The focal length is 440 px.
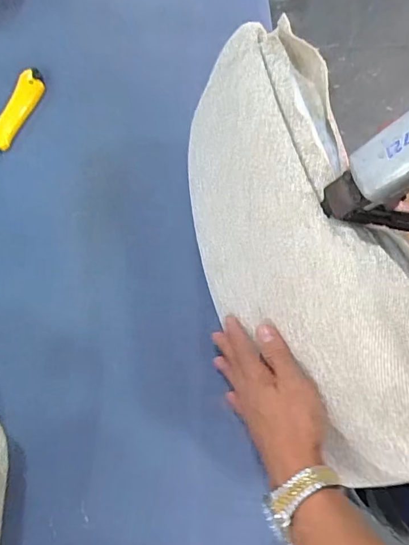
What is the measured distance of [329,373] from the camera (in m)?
0.35

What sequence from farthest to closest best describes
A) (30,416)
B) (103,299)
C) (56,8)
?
(56,8) → (103,299) → (30,416)

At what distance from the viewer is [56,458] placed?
0.46 metres

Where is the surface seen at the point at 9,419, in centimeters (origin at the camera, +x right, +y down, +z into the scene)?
(-20.8, 15.7, 47.1)

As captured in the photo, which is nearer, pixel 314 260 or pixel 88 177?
pixel 314 260

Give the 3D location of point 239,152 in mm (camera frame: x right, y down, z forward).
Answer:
(34, -116, 425)

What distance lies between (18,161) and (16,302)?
7.90 inches

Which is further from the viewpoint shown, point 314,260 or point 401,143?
point 314,260

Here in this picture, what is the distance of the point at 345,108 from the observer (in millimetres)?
1589

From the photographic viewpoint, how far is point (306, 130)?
1.234 feet

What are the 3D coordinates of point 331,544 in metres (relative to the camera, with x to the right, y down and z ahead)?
(0.081, 0.174, 0.285)

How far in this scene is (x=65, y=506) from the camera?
17.39 inches

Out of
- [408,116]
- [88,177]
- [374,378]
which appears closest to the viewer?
[408,116]

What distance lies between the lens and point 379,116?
1596 mm

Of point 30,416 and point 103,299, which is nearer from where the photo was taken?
point 30,416

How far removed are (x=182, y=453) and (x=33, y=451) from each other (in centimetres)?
15.6

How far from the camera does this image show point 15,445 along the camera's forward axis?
461mm

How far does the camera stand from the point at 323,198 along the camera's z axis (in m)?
0.36

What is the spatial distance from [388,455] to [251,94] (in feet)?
1.08

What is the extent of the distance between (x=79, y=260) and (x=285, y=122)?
320 mm

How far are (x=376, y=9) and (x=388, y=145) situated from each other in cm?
173.1

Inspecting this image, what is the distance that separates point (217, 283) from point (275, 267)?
110mm

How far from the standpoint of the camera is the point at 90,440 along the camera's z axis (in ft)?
1.54
